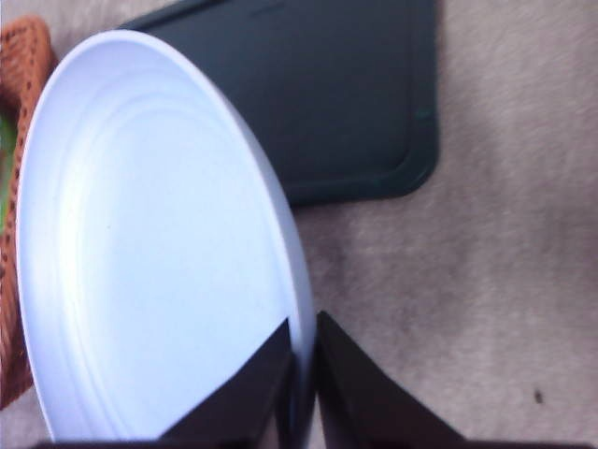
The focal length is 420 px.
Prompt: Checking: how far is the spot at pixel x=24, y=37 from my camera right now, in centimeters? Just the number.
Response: 31.7

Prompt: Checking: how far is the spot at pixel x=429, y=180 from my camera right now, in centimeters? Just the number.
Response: 21.0

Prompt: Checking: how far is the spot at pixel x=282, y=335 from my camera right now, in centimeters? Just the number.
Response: 10.4

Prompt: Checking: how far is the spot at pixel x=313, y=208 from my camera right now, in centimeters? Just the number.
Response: 23.8

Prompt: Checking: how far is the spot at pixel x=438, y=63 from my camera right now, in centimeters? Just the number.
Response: 21.8

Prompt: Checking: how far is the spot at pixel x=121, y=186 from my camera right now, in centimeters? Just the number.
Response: 19.2

